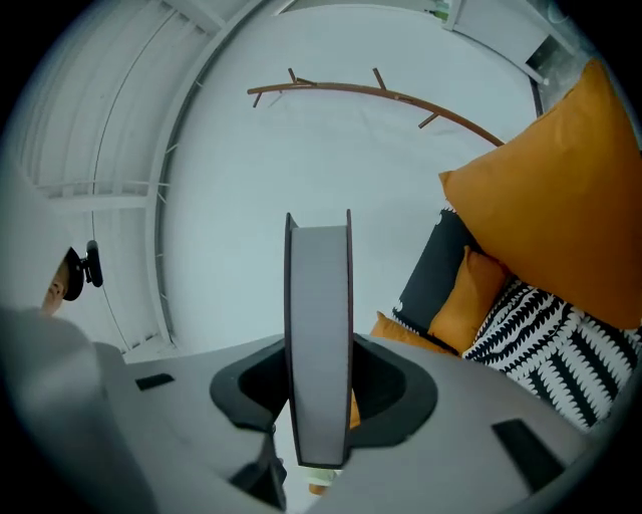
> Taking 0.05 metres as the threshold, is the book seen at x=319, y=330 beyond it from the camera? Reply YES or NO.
YES
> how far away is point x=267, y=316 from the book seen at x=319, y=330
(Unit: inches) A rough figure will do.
About 34 inches.
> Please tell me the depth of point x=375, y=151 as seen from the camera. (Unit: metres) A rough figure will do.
The camera is 0.55 metres from point x=375, y=151.
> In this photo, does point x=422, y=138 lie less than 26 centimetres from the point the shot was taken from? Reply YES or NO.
NO
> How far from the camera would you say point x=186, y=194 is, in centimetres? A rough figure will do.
89 centimetres or so.
